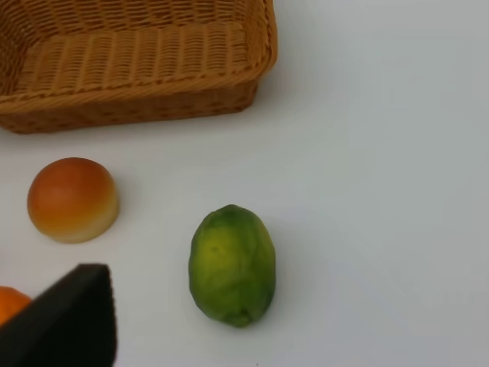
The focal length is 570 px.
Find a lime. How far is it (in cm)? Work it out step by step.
Position in the image: (233, 263)
Endpoints: (232, 204), (232, 326)
Size in the image = 326 − 204 = 122 px
Real size ≈ 8.1 cm
Depth = focal length × real size / size in the image = 570 × 8.1 / 122 = 37.8 cm
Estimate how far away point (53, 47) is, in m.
0.636
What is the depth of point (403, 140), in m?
0.507
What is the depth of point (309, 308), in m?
0.405
